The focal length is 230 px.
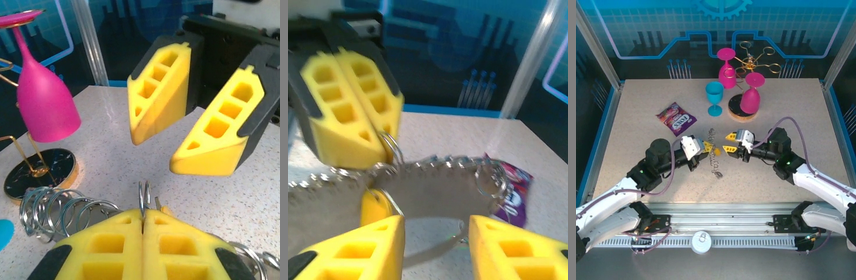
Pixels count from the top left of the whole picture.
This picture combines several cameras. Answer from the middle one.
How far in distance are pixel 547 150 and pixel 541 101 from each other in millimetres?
177

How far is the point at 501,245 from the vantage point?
0.069m

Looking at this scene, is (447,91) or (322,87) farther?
(447,91)

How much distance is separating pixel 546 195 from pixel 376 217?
0.500 m

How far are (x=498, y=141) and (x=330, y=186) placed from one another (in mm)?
613

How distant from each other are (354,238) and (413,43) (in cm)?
66.0

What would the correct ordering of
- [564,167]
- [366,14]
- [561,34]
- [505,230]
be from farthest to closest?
[561,34] > [564,167] > [366,14] > [505,230]

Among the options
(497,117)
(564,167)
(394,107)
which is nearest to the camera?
(394,107)

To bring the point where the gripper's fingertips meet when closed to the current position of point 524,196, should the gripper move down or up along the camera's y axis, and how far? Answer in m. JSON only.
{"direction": "down", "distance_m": 0.079}

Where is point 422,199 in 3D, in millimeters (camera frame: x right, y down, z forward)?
(-3, 34, 131)

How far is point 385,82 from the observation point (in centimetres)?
13.0

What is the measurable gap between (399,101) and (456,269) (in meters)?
0.295

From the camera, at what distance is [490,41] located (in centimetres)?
70.9

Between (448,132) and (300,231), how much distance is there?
1.813ft

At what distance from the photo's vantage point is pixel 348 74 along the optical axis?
12.2 cm

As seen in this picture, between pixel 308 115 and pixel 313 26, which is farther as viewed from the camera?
pixel 313 26

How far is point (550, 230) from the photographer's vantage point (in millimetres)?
425

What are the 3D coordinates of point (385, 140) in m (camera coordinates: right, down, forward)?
(-0.021, 0.000, 0.115)

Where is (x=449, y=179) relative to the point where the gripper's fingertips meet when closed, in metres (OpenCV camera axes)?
(0.009, -0.012, 0.041)

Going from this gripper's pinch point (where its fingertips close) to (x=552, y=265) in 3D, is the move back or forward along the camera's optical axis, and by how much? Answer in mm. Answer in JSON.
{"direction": "back", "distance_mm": 36}

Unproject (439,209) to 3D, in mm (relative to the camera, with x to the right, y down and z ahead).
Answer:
(7, 43, 139)

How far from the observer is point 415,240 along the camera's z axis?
35.2 cm

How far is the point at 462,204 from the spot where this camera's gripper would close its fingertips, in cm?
5.6

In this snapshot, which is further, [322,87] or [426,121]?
[426,121]

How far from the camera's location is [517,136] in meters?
0.721

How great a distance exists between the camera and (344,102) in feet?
0.374

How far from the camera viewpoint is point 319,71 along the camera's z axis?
0.117m
